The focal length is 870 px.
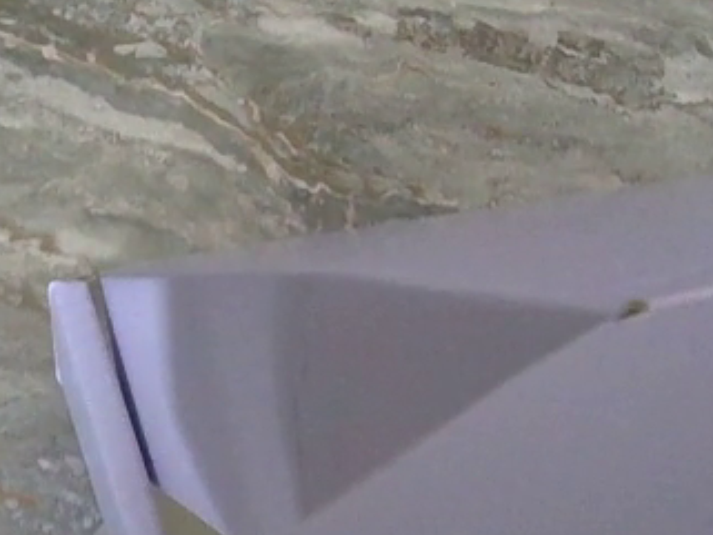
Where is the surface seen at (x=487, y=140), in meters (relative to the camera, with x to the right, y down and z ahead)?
(0.045, -0.044, 0.305)

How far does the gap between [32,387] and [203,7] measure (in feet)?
0.53

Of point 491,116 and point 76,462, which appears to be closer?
point 76,462

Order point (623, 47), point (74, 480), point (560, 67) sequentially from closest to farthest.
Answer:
point (74, 480) → point (560, 67) → point (623, 47)

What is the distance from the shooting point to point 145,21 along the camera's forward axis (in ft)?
0.96

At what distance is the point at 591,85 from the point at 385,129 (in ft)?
0.33

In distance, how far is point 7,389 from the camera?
0.20 m

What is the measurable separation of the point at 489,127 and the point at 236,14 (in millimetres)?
98

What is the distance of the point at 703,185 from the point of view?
0.31 metres

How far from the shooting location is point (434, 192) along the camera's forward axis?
0.918 ft

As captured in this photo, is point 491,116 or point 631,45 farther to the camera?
point 631,45

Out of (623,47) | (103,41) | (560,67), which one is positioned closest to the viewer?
(103,41)

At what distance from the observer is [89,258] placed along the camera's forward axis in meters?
0.23

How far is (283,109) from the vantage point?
284 millimetres

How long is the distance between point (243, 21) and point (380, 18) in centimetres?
5.6

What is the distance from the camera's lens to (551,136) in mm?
318

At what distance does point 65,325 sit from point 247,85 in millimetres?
122

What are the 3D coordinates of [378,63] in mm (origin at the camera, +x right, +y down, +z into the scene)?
(8, -73, 315)

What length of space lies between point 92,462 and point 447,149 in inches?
6.44

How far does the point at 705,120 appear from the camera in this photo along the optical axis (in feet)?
1.16

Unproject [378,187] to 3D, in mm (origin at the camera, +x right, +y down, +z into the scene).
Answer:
(7, -25, 273)

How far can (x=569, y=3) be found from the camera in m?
0.38

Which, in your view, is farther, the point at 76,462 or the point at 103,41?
the point at 103,41
